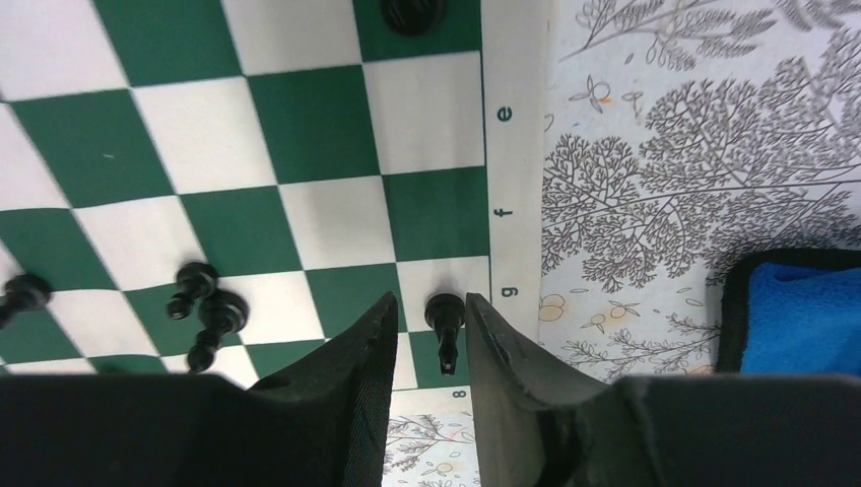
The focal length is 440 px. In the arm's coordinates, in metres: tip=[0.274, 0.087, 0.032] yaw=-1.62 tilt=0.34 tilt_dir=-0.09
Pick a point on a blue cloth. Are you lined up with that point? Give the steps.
Blue cloth: pixel (805, 299)
Spot straight below the gripper: (431, 259)
Gap right in the picture ≈ 0.131 m
Gap up in the picture ≈ -0.003 m
Picture right, in the arm's axes = (cos(yaw), sin(yaw)) = (cos(-1.62), sin(-1.62)) = (-0.049, -0.999)
Picture up, in the arm's axes = (-sin(yaw), cos(yaw)) = (0.999, -0.049)
Move = gap right × picture right + gap up × picture up = 0.131 × (-0.049, -0.999) + (-0.003) × (0.999, -0.049) = (-0.009, -0.131) m
New position = tip + move = (0.274, 0.087) + (-0.009, -0.131) = (0.265, -0.044) m
Distance to move = √((-0.009)² + (-0.131)²) = 0.131 m
Lined up (within 0.02 m)? 0.131 ≥ 0.02, so no
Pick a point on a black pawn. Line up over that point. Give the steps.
Black pawn: pixel (444, 309)
Spot straight below the gripper: (431, 259)
Gap right in the picture ≈ 0.004 m
Gap up in the picture ≈ -0.021 m
Picture right, in the arm's axes = (cos(yaw), sin(yaw)) = (cos(-1.62), sin(-1.62)) = (-0.049, -0.999)
Picture up, in the arm's axes = (-sin(yaw), cos(yaw)) = (0.999, -0.049)
Move = gap right × picture right + gap up × picture up = 0.004 × (-0.049, -0.999) + (-0.021) × (0.999, -0.049) = (-0.021, -0.003) m
New position = tip + move = (0.274, 0.087) + (-0.021, -0.003) = (0.253, 0.084) m
Distance to move = √((-0.021)² + (-0.003)²) = 0.021 m
Lined up already (within 0.02 m)? 0.021 ≥ 0.02, so no
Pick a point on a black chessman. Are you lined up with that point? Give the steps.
Black chessman: pixel (195, 276)
Spot straight below the gripper: (431, 259)
Gap right in the picture ≈ -0.091 m
Gap up in the picture ≈ -0.002 m
Picture right, in the arm's axes = (cos(yaw), sin(yaw)) = (cos(-1.62), sin(-1.62)) = (-0.049, -0.999)
Picture up, in the arm's axes = (-sin(yaw), cos(yaw)) = (0.999, -0.049)
Move = gap right × picture right + gap up × picture up = -0.091 × (-0.049, -0.999) + (-0.002) × (0.999, -0.049) = (0.002, 0.091) m
New position = tip + move = (0.274, 0.087) + (0.002, 0.091) = (0.276, 0.178) m
Distance to move = √(0.002² + 0.091²) = 0.091 m
Lined up (within 0.02 m)? 0.091 ≥ 0.02, so no
